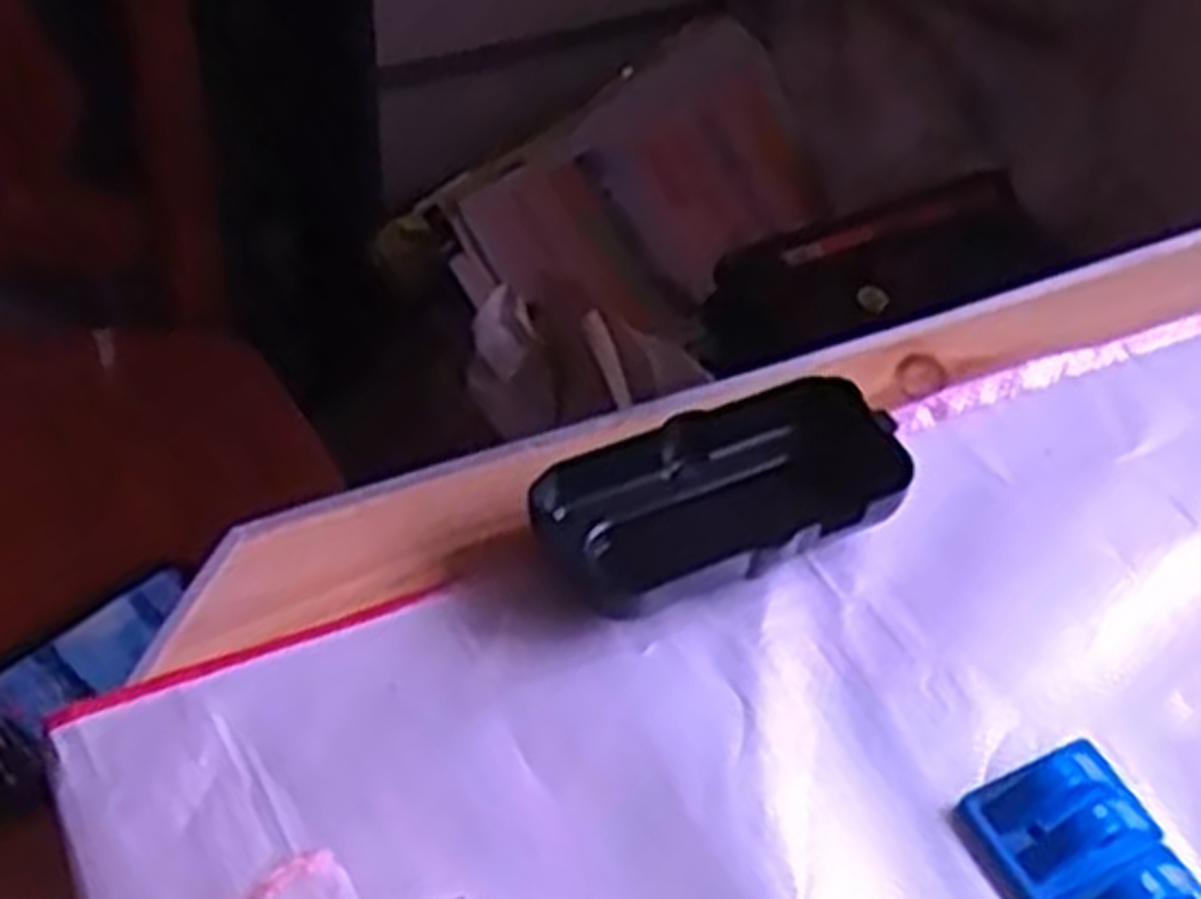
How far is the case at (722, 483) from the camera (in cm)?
43.8
